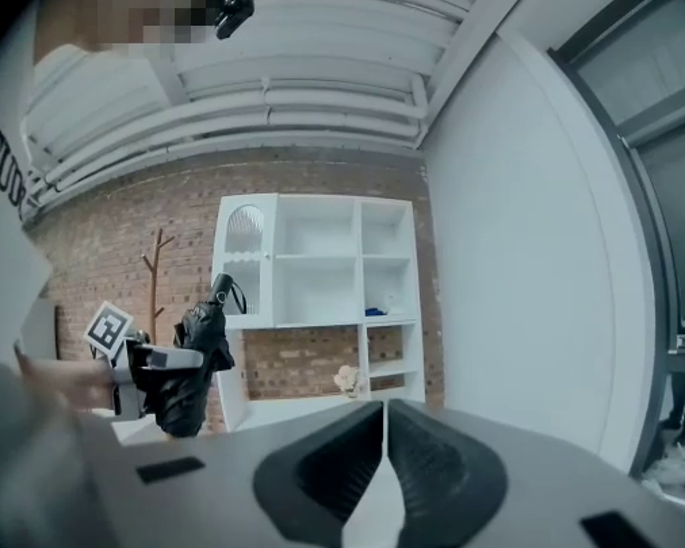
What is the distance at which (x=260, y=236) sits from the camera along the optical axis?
99.0cm

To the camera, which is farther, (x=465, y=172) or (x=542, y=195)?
(x=465, y=172)

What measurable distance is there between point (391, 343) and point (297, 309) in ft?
2.025

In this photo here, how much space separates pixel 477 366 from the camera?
865mm

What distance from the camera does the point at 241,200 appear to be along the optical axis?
1.013 m

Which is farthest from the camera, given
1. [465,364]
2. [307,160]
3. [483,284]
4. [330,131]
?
[307,160]

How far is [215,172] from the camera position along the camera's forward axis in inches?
55.44

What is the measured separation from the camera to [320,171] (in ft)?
4.757

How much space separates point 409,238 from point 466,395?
982 millimetres

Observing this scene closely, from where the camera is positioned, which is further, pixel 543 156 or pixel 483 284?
pixel 483 284

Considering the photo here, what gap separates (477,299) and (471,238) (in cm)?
34.1

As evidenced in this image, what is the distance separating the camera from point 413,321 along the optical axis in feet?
3.137

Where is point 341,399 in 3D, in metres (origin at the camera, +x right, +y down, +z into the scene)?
(-0.027, 0.720, 1.053)

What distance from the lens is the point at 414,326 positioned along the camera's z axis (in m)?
0.964

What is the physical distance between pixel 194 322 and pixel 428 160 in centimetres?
179.5

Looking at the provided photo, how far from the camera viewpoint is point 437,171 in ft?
4.404

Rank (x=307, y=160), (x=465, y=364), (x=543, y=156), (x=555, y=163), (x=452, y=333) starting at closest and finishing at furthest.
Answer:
1. (x=555, y=163)
2. (x=543, y=156)
3. (x=465, y=364)
4. (x=452, y=333)
5. (x=307, y=160)

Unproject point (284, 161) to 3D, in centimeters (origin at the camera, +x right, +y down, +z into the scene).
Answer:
(-43.9, -82.3, 145.3)

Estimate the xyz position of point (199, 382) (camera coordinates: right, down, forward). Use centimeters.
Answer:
(-23.1, 15.8, 27.2)

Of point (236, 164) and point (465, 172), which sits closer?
point (465, 172)

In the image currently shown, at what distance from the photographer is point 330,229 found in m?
1.274

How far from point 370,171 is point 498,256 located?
3.639ft

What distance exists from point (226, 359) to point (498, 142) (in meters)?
1.290
